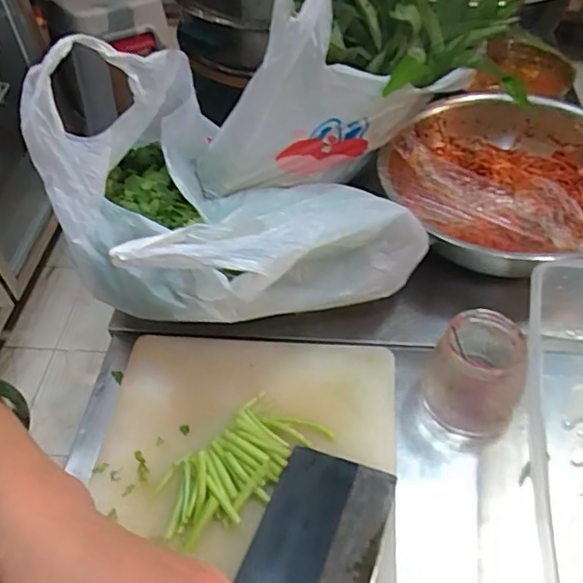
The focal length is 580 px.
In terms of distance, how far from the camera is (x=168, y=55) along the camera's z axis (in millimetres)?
519

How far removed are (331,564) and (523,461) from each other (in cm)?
20.1

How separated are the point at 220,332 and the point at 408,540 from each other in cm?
27.4

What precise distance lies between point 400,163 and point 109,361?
1.310 ft

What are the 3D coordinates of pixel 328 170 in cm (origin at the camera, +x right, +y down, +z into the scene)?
(4.2, -14.0, 67.2)

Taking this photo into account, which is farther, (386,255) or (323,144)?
(323,144)

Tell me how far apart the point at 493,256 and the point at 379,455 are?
0.234 meters

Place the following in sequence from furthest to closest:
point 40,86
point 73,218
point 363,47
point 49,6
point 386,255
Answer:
point 49,6 → point 363,47 → point 386,255 → point 73,218 → point 40,86

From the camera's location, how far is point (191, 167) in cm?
62.0

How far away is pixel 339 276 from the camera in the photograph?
57.0 cm

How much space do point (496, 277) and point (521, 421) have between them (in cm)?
17.9

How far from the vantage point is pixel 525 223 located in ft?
2.018

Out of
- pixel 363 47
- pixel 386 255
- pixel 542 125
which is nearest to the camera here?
pixel 386 255

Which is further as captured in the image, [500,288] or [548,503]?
[500,288]

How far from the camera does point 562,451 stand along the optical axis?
1.723 feet

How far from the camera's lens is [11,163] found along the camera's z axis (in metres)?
1.589

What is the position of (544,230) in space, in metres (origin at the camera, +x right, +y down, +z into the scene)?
(0.266, -0.064, 0.609)

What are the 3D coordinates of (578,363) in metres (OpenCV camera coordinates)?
(0.290, 0.072, 0.586)

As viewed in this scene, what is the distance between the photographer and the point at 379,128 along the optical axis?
0.679m

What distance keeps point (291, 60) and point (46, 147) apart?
233 mm

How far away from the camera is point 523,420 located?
1.779ft

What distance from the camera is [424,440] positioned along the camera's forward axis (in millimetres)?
547
